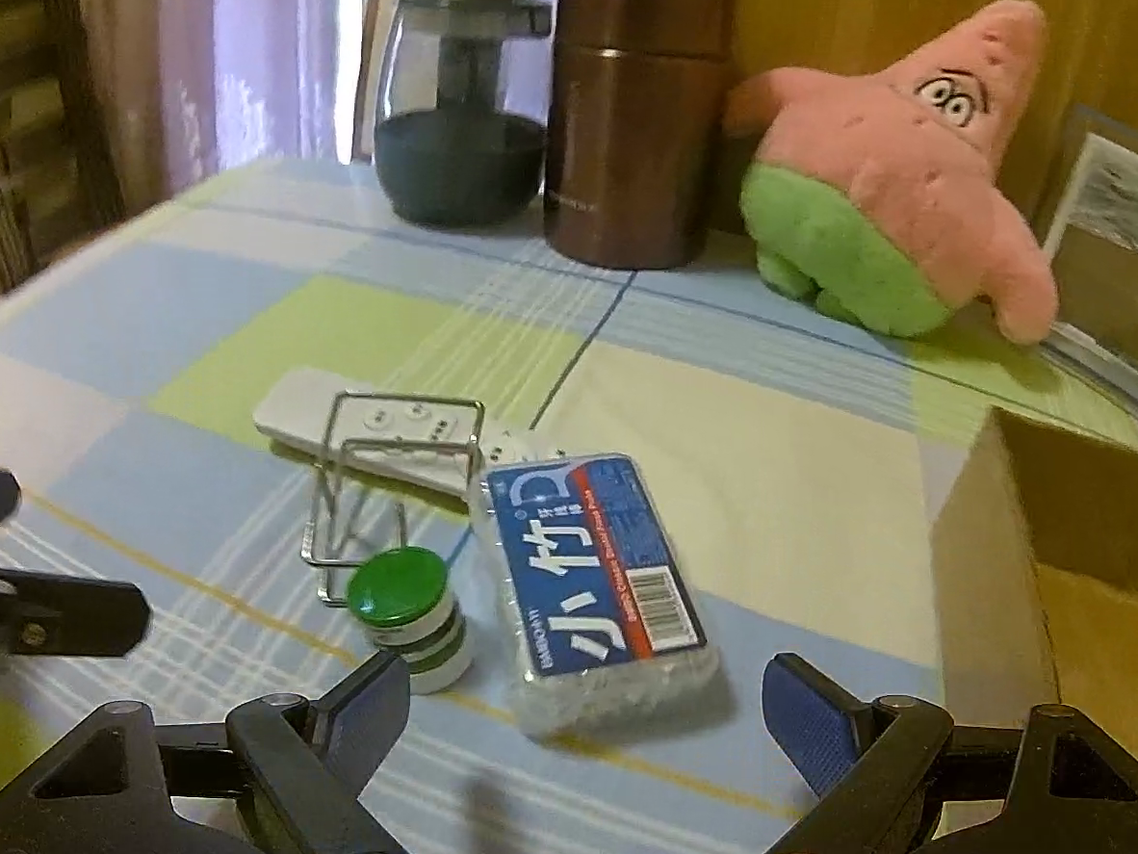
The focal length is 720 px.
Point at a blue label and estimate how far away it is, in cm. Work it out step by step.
Position in the image: (584, 545)
Edges: (513, 580), (666, 541)
Span in pixels = √((666 − 513)² + (580 − 541)²) = 158 px
Physical span ≈ 4.7 cm
Distance = focal length × physical span ÷ span in pixels = 720 × 4.7 ÷ 158 = 21.4 cm
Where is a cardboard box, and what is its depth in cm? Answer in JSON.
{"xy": [1098, 580], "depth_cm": 25.1}
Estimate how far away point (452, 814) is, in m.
0.174
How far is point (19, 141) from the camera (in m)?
1.326
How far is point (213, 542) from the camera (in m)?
0.235
